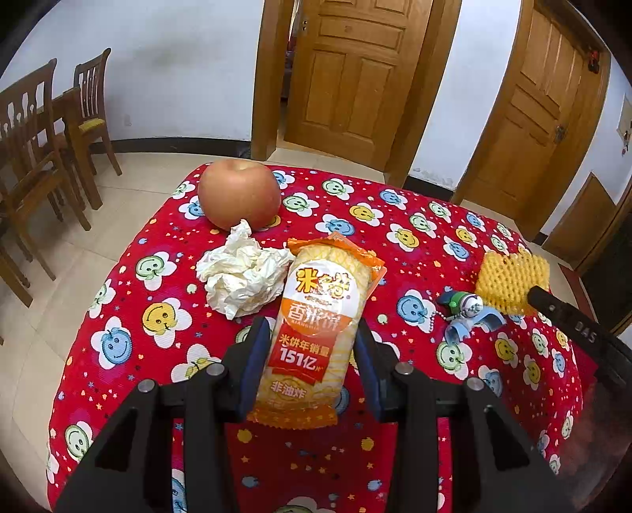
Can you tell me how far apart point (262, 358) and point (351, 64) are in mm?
1630

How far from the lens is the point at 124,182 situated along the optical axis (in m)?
1.157

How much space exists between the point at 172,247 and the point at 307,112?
161.6 cm

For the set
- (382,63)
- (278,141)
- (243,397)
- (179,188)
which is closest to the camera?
(243,397)

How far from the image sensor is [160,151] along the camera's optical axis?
4.624 ft

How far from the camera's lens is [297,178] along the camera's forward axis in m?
0.284

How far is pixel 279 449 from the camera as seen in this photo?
106mm

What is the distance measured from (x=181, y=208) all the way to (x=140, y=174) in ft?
4.917

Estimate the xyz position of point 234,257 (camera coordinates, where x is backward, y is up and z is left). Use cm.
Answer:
(-14.3, 0.2, 4.8)

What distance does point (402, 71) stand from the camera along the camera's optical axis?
1.024m

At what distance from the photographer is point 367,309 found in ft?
0.588

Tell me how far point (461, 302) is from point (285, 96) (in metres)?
1.818

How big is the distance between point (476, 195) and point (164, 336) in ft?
6.666

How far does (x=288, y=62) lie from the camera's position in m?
1.265

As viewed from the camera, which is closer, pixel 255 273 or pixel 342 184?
pixel 255 273

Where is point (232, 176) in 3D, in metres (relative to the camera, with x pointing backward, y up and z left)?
(-0.181, 0.068, 0.065)

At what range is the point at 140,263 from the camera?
0.168 m

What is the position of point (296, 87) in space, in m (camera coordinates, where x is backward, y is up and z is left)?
(-1.337, 1.177, 0.112)

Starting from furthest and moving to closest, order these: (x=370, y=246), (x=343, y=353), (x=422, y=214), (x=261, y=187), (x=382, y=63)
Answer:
(x=382, y=63) → (x=422, y=214) → (x=370, y=246) → (x=261, y=187) → (x=343, y=353)

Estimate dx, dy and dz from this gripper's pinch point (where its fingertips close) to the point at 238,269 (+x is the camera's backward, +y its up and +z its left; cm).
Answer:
(-0.6, 3.0, 4.3)

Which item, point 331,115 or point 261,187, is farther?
point 331,115

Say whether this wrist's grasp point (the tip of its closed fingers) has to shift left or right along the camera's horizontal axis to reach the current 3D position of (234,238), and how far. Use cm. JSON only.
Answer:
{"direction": "left", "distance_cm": 5.0}

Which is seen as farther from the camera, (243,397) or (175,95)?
(175,95)

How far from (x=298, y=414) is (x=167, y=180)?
4.965ft

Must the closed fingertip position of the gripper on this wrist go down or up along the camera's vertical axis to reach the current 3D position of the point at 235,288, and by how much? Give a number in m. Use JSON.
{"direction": "up", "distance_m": 0.019}

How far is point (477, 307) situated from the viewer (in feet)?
0.496

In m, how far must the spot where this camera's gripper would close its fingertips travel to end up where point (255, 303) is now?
0.038
